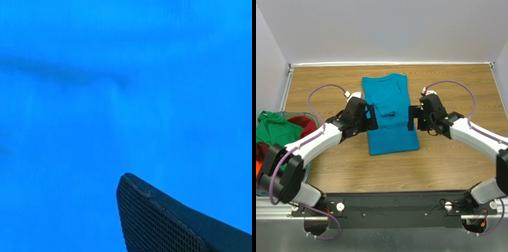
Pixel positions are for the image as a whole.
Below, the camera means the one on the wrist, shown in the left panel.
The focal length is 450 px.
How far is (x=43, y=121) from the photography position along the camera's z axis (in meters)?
0.234

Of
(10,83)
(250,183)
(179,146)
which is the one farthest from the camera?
(250,183)

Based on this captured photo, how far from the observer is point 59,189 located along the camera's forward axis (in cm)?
24.3

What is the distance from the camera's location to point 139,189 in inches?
5.22

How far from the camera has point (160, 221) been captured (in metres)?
0.115

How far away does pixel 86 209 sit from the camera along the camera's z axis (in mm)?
254

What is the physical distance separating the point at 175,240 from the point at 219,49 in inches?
7.97

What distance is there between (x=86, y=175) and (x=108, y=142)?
2.2 centimetres

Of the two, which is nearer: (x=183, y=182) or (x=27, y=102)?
(x=27, y=102)

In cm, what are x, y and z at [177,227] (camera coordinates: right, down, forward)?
(1.1, 2.2, 10.4)

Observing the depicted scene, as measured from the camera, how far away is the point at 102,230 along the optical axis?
0.862ft

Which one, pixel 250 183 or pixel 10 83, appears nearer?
pixel 10 83

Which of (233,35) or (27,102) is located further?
(233,35)

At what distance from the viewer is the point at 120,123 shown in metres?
0.260

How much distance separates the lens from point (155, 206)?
11.8 centimetres

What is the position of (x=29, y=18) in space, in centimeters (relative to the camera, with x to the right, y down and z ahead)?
(-4.9, -5.5, 22.3)

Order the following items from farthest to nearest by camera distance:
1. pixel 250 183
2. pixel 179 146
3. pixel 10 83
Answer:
pixel 250 183
pixel 179 146
pixel 10 83

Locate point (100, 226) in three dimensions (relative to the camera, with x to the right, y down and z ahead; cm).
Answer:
(-1.5, 5.8, 26.2)

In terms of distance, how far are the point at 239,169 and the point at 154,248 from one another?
0.662ft

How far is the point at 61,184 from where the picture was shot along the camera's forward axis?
0.244 metres

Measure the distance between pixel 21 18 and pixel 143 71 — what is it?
0.078 metres

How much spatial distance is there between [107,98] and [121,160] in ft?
0.122

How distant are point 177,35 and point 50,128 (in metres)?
0.093
